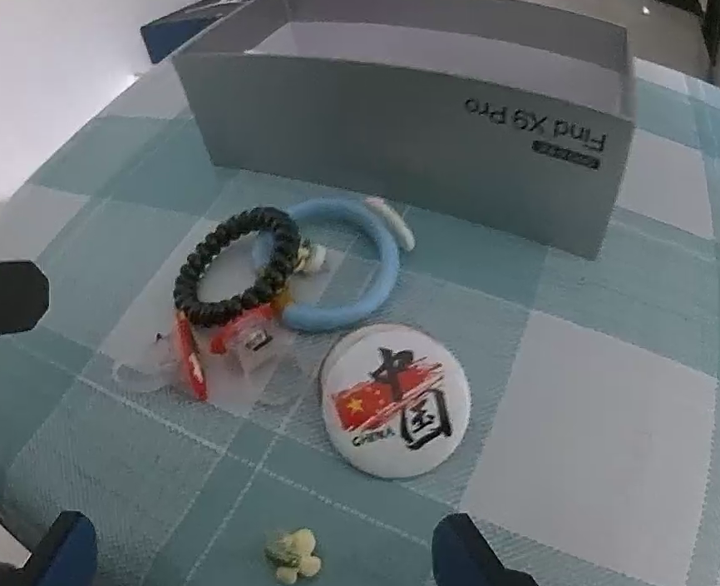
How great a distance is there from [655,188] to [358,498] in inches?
7.53

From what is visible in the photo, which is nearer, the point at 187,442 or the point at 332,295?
the point at 187,442

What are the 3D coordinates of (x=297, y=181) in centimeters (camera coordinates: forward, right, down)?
(22.4, -2.7, -5.0)

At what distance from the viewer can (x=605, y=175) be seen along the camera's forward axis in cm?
15.4

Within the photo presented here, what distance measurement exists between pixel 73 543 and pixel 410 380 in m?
0.10

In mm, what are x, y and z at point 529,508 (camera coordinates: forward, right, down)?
(127, 49, 56)

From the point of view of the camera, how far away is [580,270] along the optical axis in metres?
0.18

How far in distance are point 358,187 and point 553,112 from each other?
0.09 metres

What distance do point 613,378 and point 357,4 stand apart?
0.21 metres

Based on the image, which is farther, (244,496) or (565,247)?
(565,247)

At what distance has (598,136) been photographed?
0.477ft

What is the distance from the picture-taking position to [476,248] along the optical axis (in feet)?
0.62

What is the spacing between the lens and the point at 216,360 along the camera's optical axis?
0.549ft

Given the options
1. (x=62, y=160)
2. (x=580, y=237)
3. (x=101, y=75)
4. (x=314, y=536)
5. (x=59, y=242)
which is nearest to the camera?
(x=314, y=536)

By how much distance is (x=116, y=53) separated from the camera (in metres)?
0.95

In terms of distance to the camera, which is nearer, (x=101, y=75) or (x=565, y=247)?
(x=565, y=247)

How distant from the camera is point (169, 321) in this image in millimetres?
180

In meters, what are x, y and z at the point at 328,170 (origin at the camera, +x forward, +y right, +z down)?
(0.213, -0.012, -0.052)

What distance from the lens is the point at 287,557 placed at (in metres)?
0.12

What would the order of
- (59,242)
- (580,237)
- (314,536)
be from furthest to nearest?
(59,242)
(580,237)
(314,536)

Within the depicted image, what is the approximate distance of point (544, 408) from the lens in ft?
0.48

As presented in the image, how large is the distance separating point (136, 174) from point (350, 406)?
0.590 ft

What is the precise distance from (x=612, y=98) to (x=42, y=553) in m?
0.27
